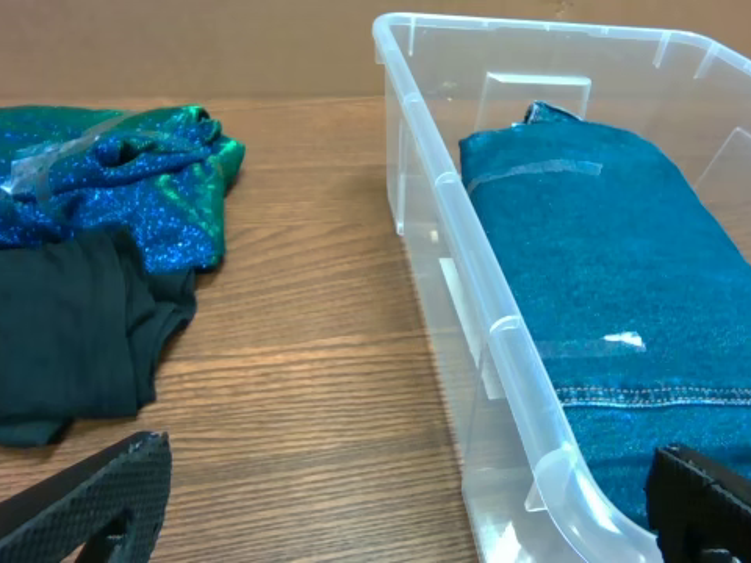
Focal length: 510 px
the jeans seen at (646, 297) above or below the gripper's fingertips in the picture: above
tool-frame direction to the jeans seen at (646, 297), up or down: down
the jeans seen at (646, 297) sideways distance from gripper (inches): right by 5.0
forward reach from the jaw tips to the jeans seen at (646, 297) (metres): 0.173
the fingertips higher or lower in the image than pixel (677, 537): higher
